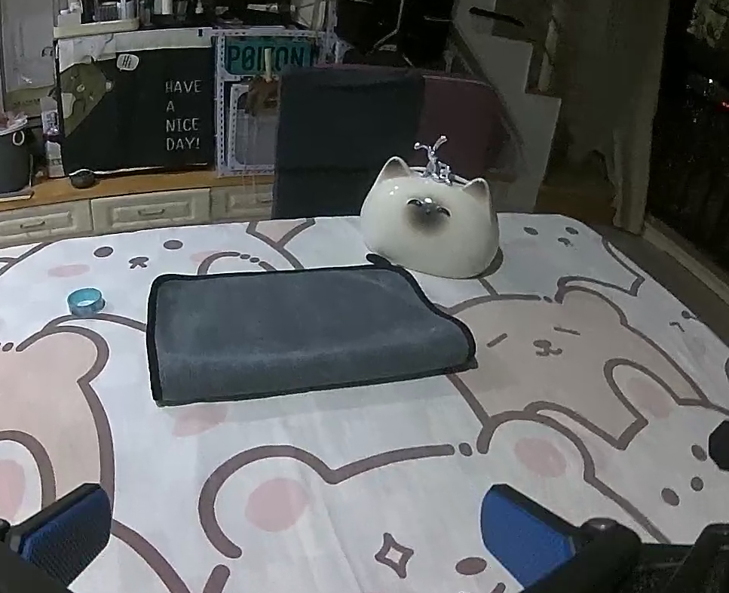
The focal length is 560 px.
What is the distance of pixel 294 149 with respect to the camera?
52.31 inches

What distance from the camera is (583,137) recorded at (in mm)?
3125

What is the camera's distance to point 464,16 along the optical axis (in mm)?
2114

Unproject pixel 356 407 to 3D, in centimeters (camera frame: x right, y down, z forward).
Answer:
(-0.6, 9.5, 47.7)

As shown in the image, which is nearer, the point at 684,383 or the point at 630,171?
the point at 684,383

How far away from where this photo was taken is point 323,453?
428mm

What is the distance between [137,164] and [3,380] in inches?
73.01

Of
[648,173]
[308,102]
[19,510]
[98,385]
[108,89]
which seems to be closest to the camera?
[19,510]

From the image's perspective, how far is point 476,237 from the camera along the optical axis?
667 mm

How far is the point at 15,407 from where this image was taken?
1.346 feet

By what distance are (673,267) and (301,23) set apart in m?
2.200

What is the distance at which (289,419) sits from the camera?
453 mm

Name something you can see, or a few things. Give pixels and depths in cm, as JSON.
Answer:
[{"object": "teal sign", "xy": [268, 54], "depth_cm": 197.5}, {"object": "dark cloth panel", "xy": [179, 115], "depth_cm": 204.7}, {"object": "worktop", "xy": [297, 473], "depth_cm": 40.7}]

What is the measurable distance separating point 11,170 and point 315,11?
1.358 meters

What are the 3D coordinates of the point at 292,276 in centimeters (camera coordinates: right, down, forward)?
(-8.0, -2.3, 62.7)

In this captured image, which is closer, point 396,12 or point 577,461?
point 577,461

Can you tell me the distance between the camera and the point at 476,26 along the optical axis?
84.92 inches
